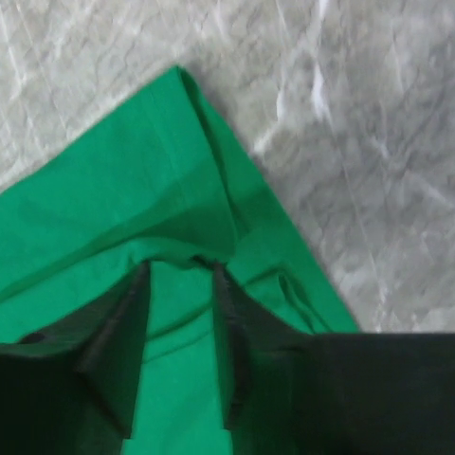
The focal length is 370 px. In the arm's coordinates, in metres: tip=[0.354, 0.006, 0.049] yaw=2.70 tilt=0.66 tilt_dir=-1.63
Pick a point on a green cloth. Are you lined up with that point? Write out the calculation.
Green cloth: pixel (159, 184)
Going straight down, the gripper lands at: (202, 245)
Error right in the picture ≈ -0.019 m
Error up in the picture ≈ 0.030 m
Picture right, in the arm's axes = (cos(yaw), sin(yaw)) = (cos(2.70), sin(2.70)) = (-0.904, 0.427)
Picture up, in the arm's axes = (-sin(yaw), cos(yaw)) = (-0.427, -0.904)
Move = error right × picture right + error up × picture up = -0.019 × (-0.904, 0.427) + 0.030 × (-0.427, -0.904) = (0.004, -0.035) m
New position = tip + move = (0.354, 0.006) + (0.004, -0.035) = (0.358, -0.029) m
Length of the move = √(0.004² + (-0.035)²) = 0.035 m
Lined up (within 0.02 m)? 0.035 ≥ 0.02, so no
